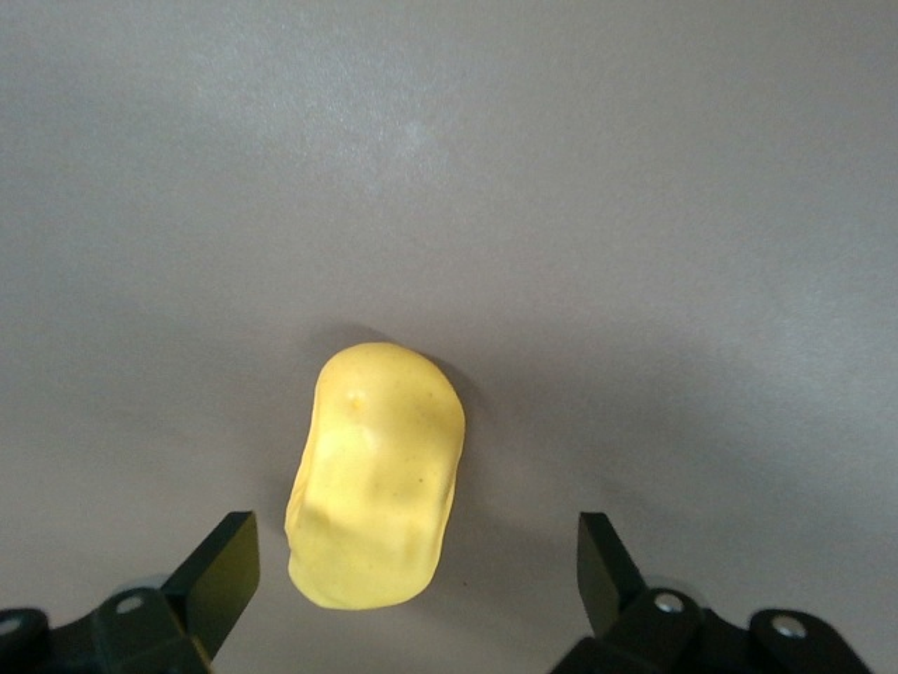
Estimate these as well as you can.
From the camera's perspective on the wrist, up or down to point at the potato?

up

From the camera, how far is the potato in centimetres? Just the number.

16.1

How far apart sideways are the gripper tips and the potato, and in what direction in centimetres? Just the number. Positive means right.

-1.5

